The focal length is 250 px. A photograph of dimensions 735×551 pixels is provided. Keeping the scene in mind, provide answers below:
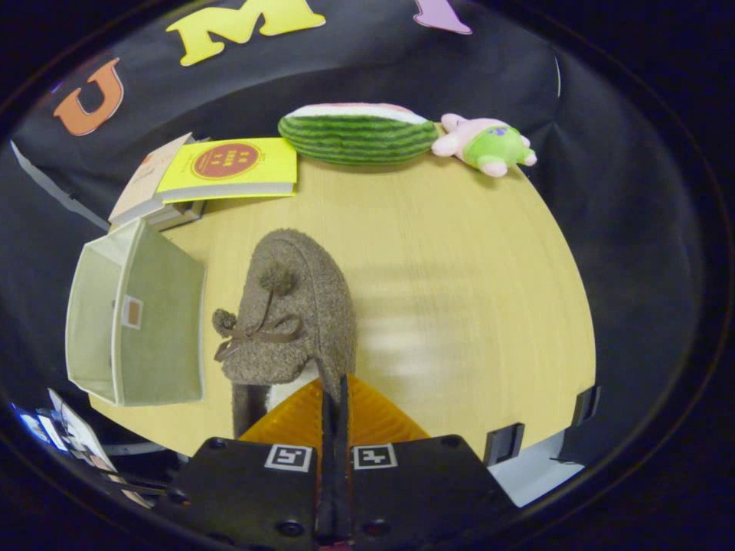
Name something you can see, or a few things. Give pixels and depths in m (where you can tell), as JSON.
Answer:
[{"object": "pale green fabric storage box", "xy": [138, 318], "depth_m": 0.205}, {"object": "wooden table", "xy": [464, 306], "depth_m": 0.338}, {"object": "fuzzy brown slipper", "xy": [292, 314]}, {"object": "watermelon-slice plush", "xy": [357, 134], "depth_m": 0.353}]

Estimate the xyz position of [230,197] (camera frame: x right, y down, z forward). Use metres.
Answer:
(-0.247, -0.171, 0.392)

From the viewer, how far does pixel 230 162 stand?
0.391 m

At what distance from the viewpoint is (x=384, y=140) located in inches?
14.28

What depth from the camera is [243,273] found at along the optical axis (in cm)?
37.5

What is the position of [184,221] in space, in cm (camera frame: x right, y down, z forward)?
(-38.8, -14.1, 42.6)

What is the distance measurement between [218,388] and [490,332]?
0.414 metres

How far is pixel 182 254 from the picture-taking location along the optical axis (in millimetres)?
315

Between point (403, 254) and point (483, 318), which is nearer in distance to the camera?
point (483, 318)

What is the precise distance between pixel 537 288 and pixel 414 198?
0.898 ft

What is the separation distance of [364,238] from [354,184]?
141mm

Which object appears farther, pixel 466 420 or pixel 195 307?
pixel 195 307

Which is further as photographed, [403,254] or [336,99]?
[336,99]

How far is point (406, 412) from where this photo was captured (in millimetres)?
280

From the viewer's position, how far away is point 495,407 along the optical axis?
0.273m

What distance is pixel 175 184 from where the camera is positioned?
0.330 meters

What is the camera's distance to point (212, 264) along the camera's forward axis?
386mm

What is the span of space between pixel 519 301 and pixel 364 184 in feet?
1.160
